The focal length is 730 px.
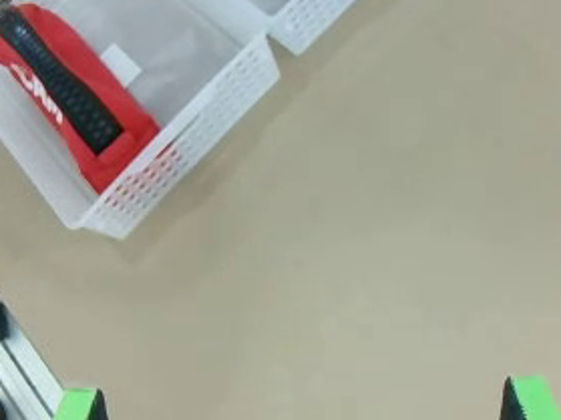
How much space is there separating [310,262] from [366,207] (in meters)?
0.058

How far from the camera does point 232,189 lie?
1.910ft

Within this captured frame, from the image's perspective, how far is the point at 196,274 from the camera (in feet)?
1.866

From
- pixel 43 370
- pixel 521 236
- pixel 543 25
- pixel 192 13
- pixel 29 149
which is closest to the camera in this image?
pixel 521 236

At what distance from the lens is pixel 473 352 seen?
19.08 inches

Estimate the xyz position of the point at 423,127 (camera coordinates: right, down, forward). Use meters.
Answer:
(0.109, -0.063, 0.549)

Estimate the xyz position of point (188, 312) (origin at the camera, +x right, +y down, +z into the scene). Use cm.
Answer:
(-7.2, 7.9, 56.0)

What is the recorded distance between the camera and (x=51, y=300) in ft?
1.979

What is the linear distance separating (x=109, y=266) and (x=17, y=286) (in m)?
0.097

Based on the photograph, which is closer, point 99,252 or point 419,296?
point 419,296

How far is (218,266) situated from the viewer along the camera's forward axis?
565 mm

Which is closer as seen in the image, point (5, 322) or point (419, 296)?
point (419, 296)

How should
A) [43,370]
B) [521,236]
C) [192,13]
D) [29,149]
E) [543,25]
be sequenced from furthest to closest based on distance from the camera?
[43,370] → [192,13] → [29,149] → [543,25] → [521,236]

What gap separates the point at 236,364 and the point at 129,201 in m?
0.150

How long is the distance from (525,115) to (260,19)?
0.698 feet

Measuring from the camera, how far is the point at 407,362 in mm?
497

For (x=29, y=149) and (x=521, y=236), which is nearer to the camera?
(x=521, y=236)

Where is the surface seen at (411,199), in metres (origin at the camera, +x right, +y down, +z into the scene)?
(0.096, -0.007, 0.534)

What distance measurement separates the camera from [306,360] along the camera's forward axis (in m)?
0.519

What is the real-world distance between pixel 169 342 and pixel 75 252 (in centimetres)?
12.4

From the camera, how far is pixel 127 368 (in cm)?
56.2

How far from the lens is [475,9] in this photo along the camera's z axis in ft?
1.861

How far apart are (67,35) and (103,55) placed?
5.4 centimetres
